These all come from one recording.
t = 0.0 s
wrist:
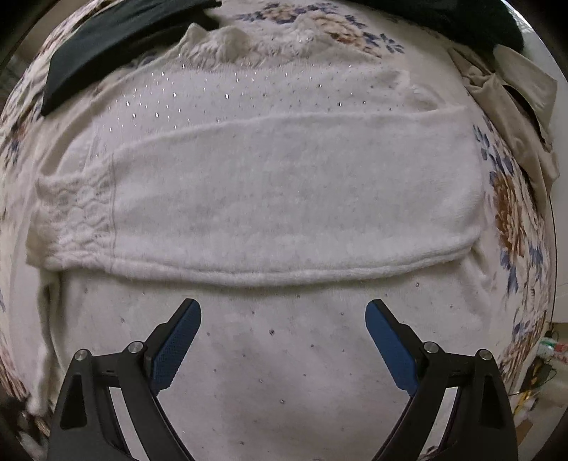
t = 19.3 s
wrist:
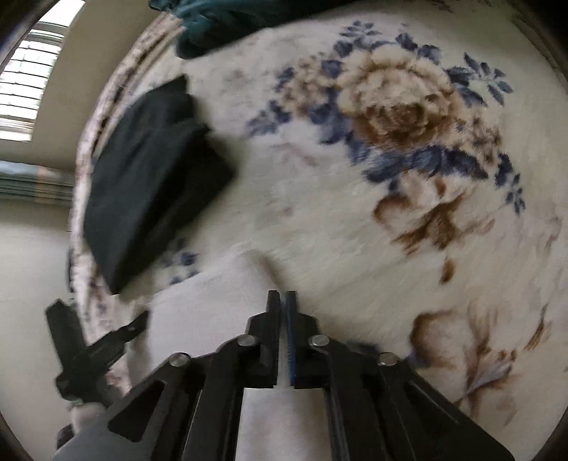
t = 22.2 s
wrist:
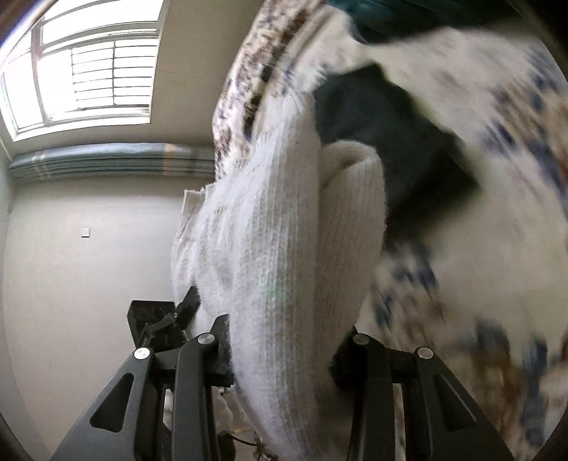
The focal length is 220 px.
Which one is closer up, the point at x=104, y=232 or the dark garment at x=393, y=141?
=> The dark garment at x=393, y=141 is the nearer one.
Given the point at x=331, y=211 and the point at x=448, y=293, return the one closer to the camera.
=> It looks like the point at x=331, y=211 is nearer.
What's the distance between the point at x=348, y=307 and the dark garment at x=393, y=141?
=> They're about 11.4 centimetres apart.
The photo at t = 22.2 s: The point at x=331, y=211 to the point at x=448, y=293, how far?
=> That's roughly 9.9 centimetres.
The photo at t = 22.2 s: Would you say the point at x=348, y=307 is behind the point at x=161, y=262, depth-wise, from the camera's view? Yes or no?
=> no
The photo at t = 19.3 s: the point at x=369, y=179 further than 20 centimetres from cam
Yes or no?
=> no
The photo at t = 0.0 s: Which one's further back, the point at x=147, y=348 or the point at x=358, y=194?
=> The point at x=358, y=194.
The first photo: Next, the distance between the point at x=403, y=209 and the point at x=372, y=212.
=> It's about 2.6 centimetres.
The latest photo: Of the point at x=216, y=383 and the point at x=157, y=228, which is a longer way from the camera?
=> the point at x=157, y=228
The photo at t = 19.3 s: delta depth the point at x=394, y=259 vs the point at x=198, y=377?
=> The point at x=394, y=259 sits 4.9 centimetres further back.
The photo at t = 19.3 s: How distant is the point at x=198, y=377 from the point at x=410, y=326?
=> Best guess: 11.1 centimetres.
